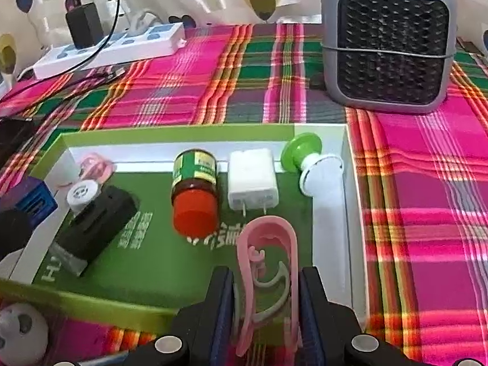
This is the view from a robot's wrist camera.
Dragging a cursor across the photo from the right edge to the left edge, which would it pass first, the grey fan heater or the red cap @ (195,211)?
The grey fan heater.
If the grey fan heater had been mistakenly moved to exactly where the white charger is, which way would it need to go back in the image, left or right?
Right.
Does a band rising from the image's bottom edge touch the white charger before it touches the pink clip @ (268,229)?
No.
Towing the grey fan heater and the pink clip away from the lens together, is the grey fan heater the trailing one?
No.
Suppose you skip the pink clip except when it is farther from the camera than the grey fan heater. Do you skip the pink clip?
Yes.
